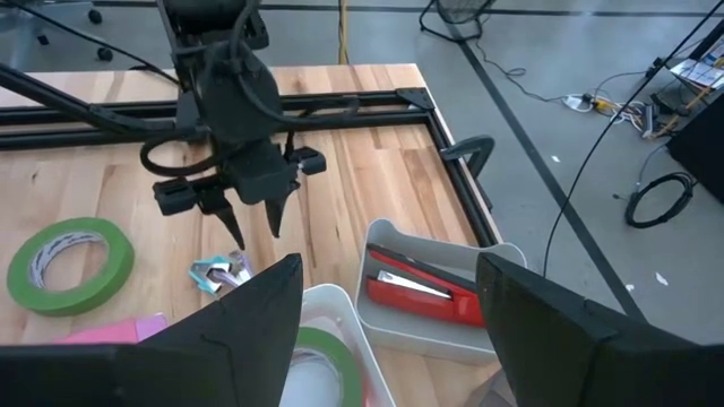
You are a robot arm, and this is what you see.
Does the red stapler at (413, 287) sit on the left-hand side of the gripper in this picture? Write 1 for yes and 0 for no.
0
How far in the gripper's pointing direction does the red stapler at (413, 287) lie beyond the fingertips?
28.5 cm
